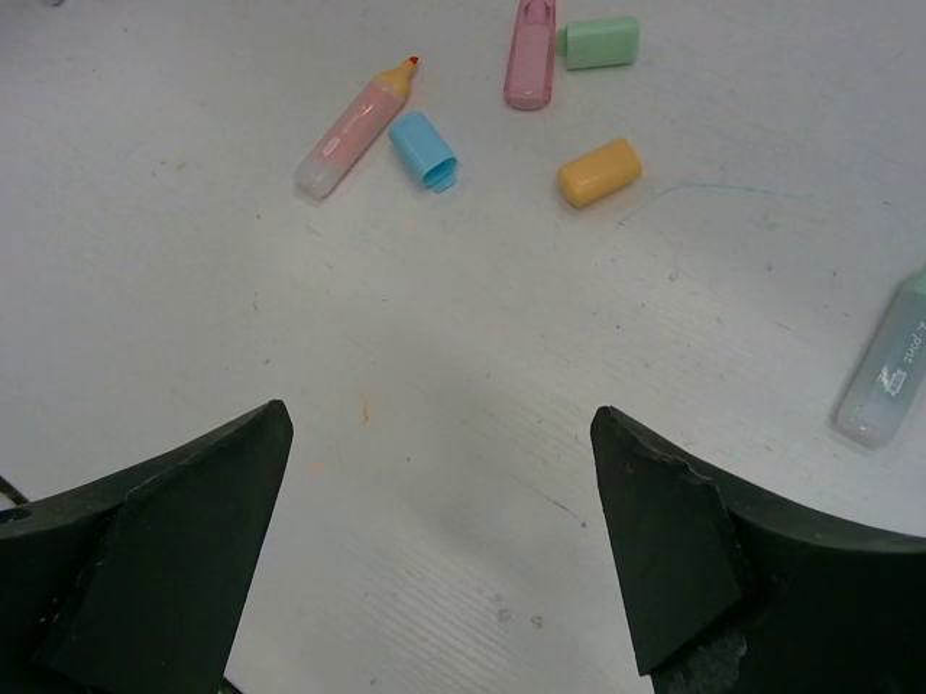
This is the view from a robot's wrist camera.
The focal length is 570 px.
what's the side-to-side gap from the fingers to the pink highlighter at [352, 127]
Use centimeters.
Answer:
left: 5.9 cm
Would you say the mint pen at [886, 369] is less than 30 cm from the gripper's fingertips?
Answer:
yes
Looking down the gripper's axis, how far ahead of the tips is the blue cap at [424, 149]? Use centimeters.
Answer:
20.0 cm
So if I just push forward from here, do I pass within 4.9 cm of the yellow-orange cap at [599, 171]?
Answer:
no
Check whether the end effector's approach axis comes within 2.4 cm of the blue cap at [424, 149].
Answer:
no
Give the lateral move that would center the gripper on the green cap at [601, 42]. Use centimeters.
Answer:
right: 8.1 cm
